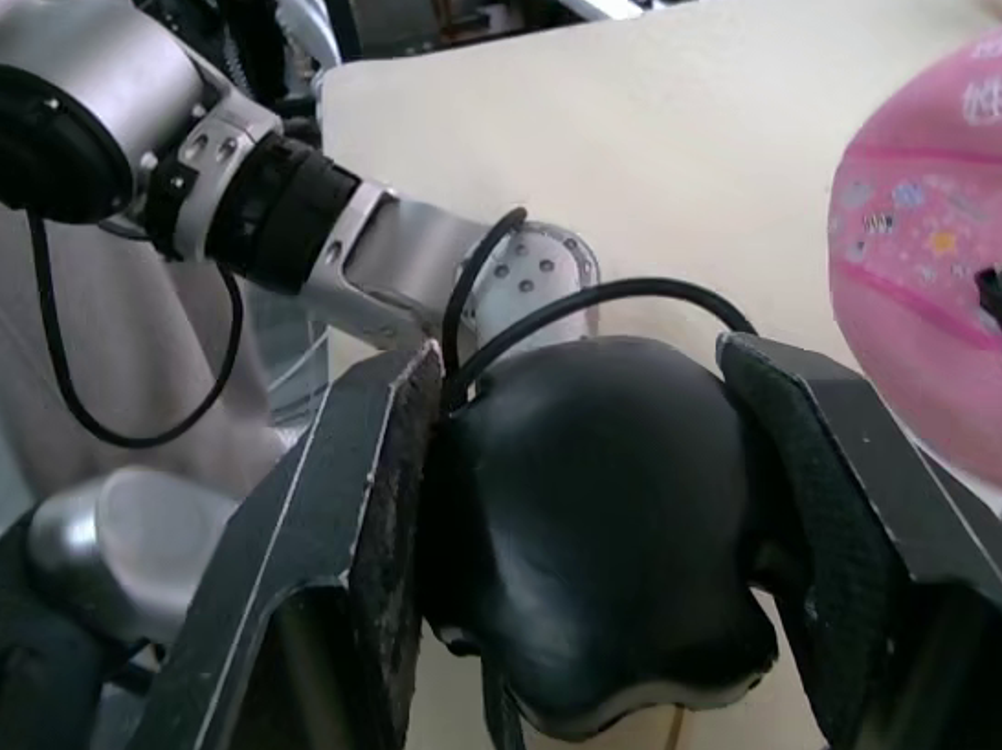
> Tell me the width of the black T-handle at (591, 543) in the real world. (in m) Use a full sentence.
The breadth of the black T-handle at (591, 543) is about 0.036 m.
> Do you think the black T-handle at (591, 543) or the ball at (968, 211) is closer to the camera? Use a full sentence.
Between the black T-handle at (591, 543) and the ball at (968, 211), the one closer to the camera is the black T-handle.
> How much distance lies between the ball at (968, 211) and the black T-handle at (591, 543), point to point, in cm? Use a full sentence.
The ball at (968, 211) and the black T-handle at (591, 543) are 20.8 cm apart.
